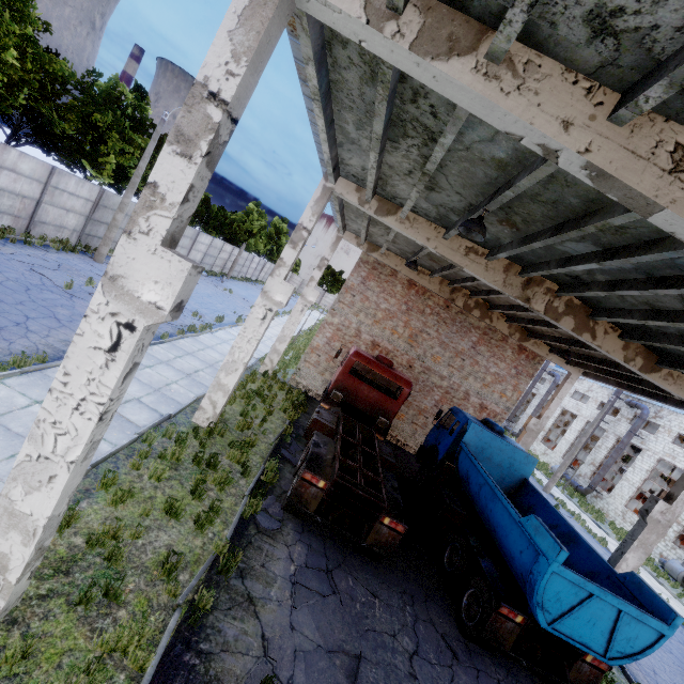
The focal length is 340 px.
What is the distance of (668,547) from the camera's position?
2506cm

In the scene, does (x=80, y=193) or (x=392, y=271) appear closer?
(x=392, y=271)

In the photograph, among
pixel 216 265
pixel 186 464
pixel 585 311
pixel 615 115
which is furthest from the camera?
pixel 216 265

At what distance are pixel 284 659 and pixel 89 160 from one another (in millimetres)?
27490

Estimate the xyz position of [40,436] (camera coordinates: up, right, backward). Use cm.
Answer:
(-103, -330, -374)

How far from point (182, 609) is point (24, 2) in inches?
885

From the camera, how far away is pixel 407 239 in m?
12.4

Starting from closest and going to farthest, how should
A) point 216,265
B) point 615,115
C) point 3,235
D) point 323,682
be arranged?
point 615,115, point 323,682, point 3,235, point 216,265

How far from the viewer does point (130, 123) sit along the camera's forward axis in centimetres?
2278

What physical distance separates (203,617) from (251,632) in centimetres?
82

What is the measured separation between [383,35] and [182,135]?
2096 mm

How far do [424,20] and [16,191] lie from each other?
1964 cm

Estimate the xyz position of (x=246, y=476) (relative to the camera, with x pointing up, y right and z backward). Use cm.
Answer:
(-344, -245, -877)

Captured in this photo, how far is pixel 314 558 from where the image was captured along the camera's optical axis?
7.59m

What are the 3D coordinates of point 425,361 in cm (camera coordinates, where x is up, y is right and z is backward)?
(-100, 425, -1733)

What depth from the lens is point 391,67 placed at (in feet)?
12.5

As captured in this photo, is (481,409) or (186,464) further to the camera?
(481,409)

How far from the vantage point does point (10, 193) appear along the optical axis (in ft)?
48.9

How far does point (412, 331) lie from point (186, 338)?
10.8m

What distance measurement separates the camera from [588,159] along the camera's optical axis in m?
3.20

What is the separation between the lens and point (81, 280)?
15406 millimetres

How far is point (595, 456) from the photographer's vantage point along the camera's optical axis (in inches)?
1358

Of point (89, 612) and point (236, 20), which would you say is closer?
point (236, 20)
